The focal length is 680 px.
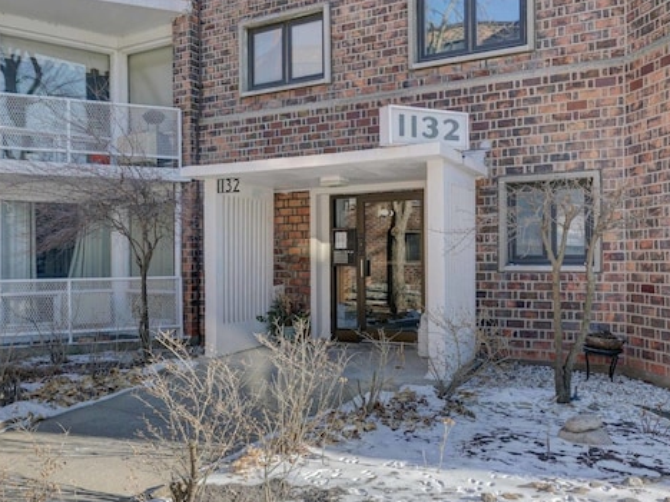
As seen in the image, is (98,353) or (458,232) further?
(98,353)

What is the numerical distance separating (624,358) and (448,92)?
406 cm

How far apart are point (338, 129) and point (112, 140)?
365 cm

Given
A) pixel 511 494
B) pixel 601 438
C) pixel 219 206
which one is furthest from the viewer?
pixel 219 206

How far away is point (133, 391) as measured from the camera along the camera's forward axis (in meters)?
7.35

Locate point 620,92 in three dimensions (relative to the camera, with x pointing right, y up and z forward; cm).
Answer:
(345, 193, 847)

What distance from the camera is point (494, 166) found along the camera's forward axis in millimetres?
9108

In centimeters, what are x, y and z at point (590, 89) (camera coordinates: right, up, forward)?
(314, 200, 859)

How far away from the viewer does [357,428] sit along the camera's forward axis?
593 centimetres

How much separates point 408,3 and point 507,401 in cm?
564

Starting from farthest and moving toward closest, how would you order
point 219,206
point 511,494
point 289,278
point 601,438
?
point 289,278
point 219,206
point 601,438
point 511,494

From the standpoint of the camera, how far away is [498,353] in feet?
29.2

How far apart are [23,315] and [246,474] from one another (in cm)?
651

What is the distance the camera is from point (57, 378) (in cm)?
791

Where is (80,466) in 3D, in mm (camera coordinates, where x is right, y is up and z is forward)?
(-1882, -1601, 4984)

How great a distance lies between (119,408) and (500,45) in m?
6.55

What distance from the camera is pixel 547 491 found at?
4498mm

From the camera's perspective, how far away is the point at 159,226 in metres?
10.6

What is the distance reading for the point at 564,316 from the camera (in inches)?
345

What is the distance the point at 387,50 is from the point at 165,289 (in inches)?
201

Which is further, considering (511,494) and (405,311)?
(405,311)

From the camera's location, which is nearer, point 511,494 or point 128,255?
point 511,494

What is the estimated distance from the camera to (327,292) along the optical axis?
10996 millimetres
